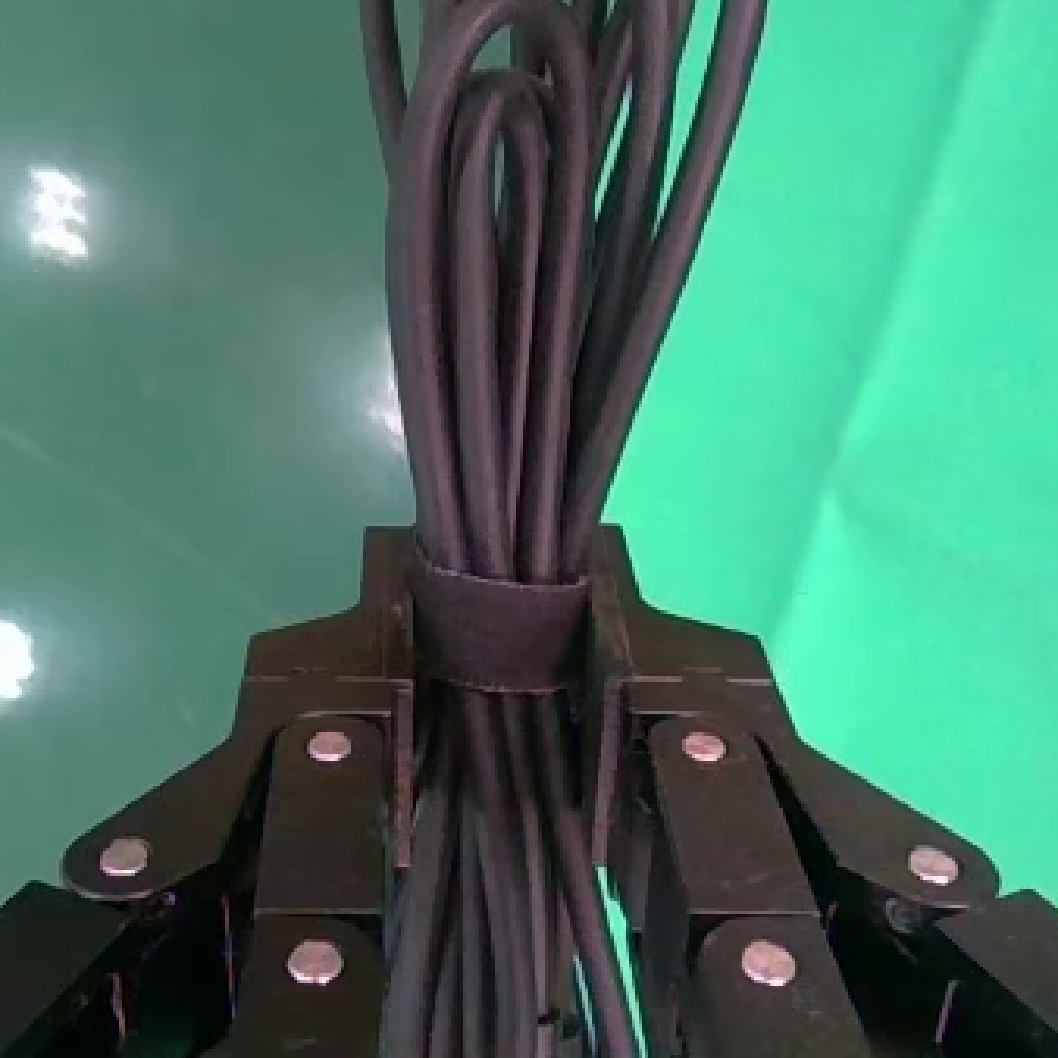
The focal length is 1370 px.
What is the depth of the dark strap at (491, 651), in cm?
15.5
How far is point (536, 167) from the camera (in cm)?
14.0
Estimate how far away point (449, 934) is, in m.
0.155
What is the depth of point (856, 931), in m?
0.109
